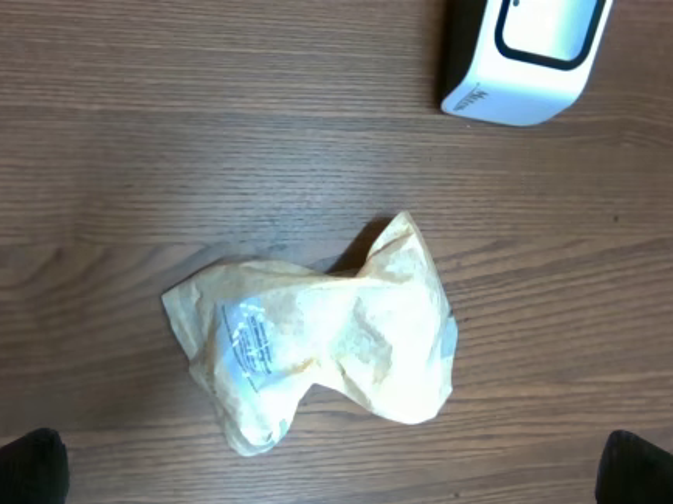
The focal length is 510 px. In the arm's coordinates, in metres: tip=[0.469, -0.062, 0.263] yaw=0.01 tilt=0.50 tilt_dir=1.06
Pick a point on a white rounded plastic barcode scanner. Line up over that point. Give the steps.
White rounded plastic barcode scanner: at (524, 41)
Spot straight below the gripper: (229, 323)
Gap right in the image ≈ 0.186 m
Gap up in the image ≈ 0.184 m
Image right, in the arm's axes = (cos(yaw), sin(yaw)) = (cos(0.01), sin(0.01)) = (1.000, 0.010)
Image up, in the arm's axes = (-sin(yaw), cos(yaw)) = (-0.010, 1.000)
Move = gap right × image right + gap up × image up = 0.186 × (1.000, 0.010) + 0.184 × (-0.010, 1.000) = (0.184, 0.186) m
New position = tip + move = (0.469, -0.062) + (0.184, 0.186) = (0.653, 0.124) m
Distance to move = √(0.184² + 0.186²) = 0.262 m
Lined up to begin with (within 0.02 m)? 0.262 ≥ 0.02, so no
